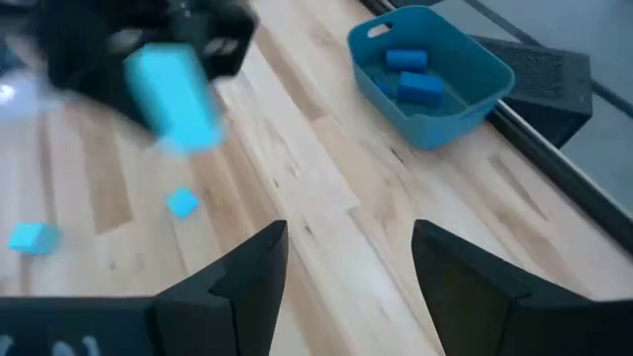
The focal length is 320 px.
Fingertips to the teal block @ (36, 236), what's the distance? 436 mm.
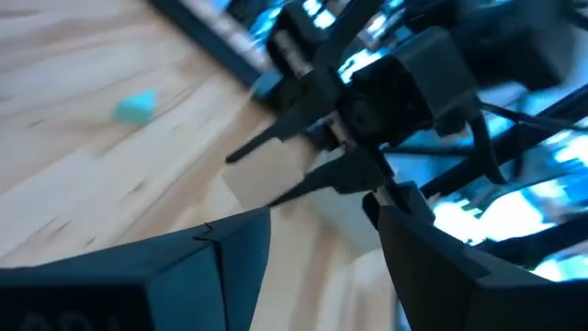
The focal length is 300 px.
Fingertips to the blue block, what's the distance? 381 mm.
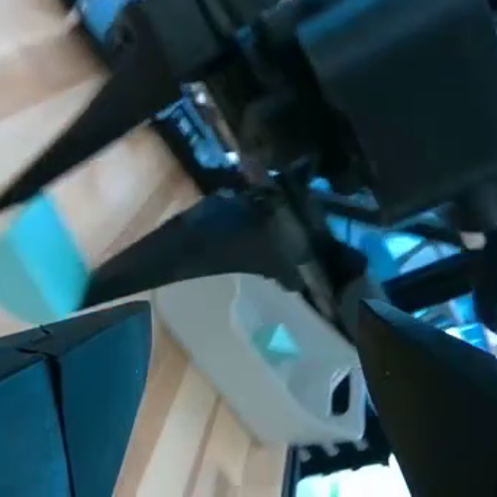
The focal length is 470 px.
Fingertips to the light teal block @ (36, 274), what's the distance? 72 mm.
